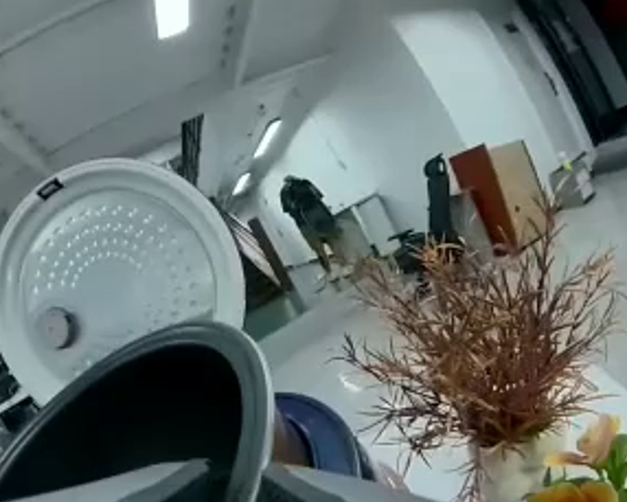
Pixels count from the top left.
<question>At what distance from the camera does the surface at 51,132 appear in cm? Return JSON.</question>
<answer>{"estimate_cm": 226}</answer>
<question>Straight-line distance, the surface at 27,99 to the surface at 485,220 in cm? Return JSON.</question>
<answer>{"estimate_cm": 387}</answer>
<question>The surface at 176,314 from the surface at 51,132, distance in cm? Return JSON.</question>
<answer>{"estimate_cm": 307}</answer>
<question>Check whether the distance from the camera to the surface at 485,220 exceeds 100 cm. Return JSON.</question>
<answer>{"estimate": true}</answer>
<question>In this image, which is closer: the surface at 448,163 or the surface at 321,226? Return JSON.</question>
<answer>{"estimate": "surface at 448,163"}</answer>
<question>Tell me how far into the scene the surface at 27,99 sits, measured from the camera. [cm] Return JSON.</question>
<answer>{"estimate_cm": 177}</answer>
